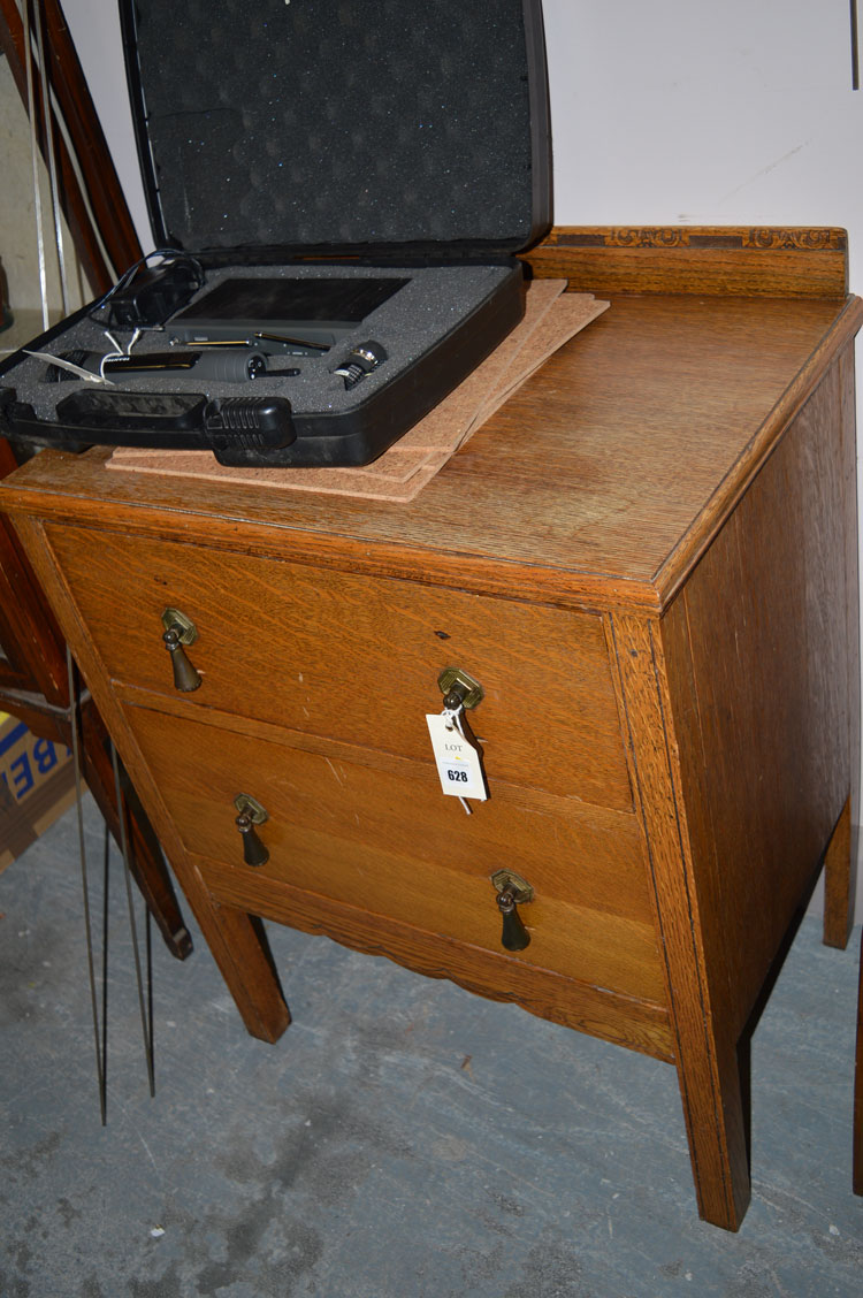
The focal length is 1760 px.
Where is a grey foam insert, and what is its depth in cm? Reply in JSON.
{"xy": [314, 379], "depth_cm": 142.7}
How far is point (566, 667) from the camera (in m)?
1.32
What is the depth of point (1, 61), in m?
1.78
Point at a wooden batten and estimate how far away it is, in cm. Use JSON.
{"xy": [697, 260], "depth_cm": 159.7}
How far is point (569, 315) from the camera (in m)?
1.57
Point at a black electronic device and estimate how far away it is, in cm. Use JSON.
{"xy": [283, 312], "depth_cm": 154.4}
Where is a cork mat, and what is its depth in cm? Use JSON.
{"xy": [424, 435], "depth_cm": 141.8}
